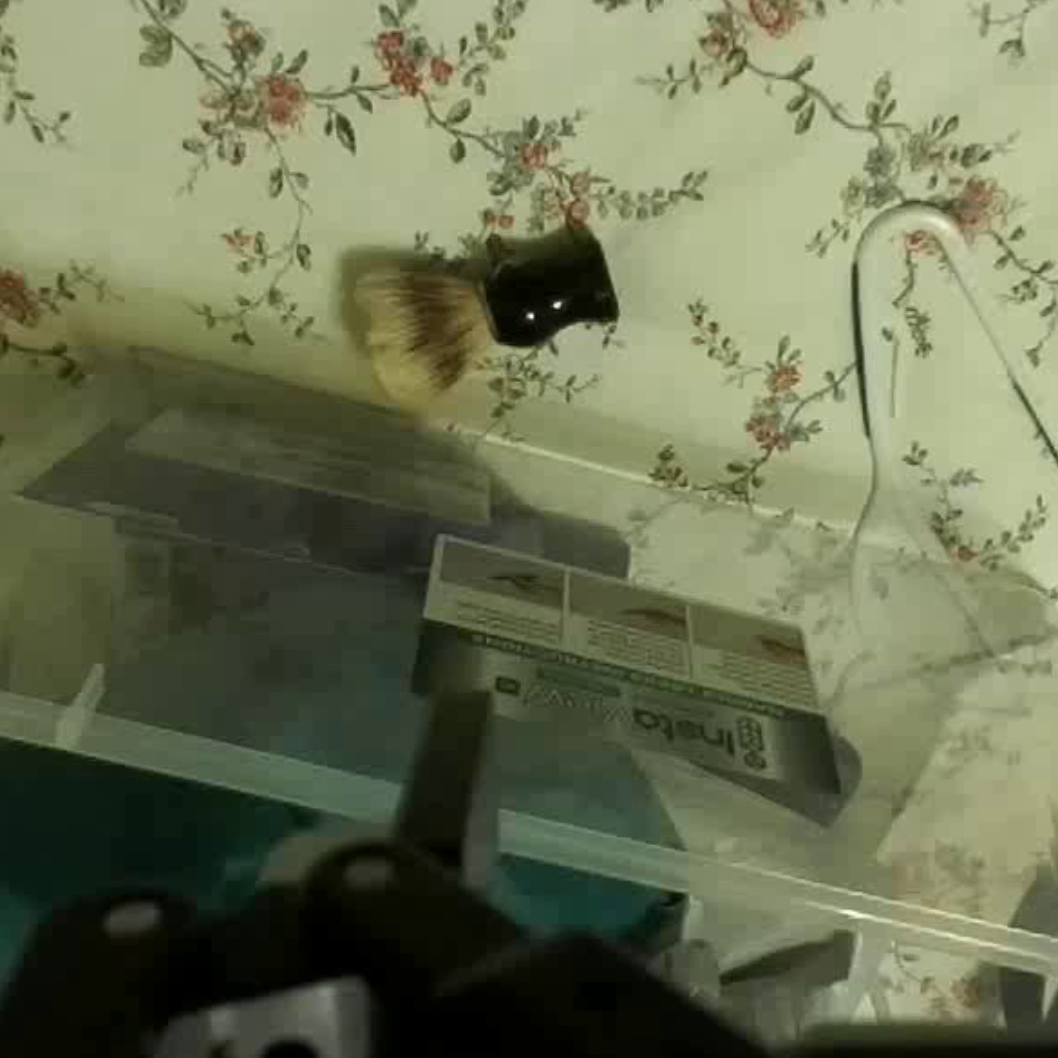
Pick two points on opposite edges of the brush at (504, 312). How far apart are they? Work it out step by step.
Physical span ≈ 10.1 cm
Edge pixels: (368, 347), (612, 286)
Span in pixels = sqrt((612 - 368)^2 + (347 - 286)^2) = 252 px
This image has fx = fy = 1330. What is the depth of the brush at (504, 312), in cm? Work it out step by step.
Depth = focal length * physical span / span in pixels = 1330 * 10.1 / 252 = 53.3 cm
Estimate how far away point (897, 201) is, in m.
0.538
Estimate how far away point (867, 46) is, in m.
0.500
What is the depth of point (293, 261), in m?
0.551
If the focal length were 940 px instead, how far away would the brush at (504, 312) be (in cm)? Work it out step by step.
Depth = focal length * physical span / span in pixels = 940 * 10.1 / 252 = 37.7 cm
